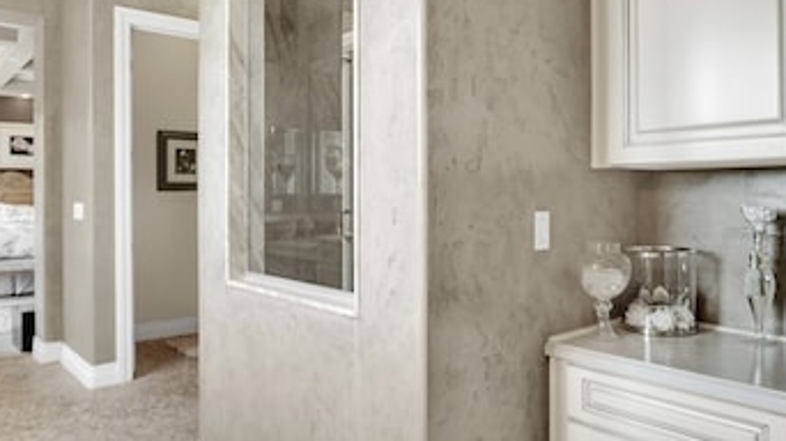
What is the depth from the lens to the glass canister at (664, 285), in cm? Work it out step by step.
Opposite edges: (661, 245), (661, 335)
True size across the view ≈ 28.8 cm
Size in the image = 335 - 245 = 90 px
Focal length ≈ 650 px
Distance = focal length · true size / size in the image = 650 · 28.8 / 90 = 208.0 cm
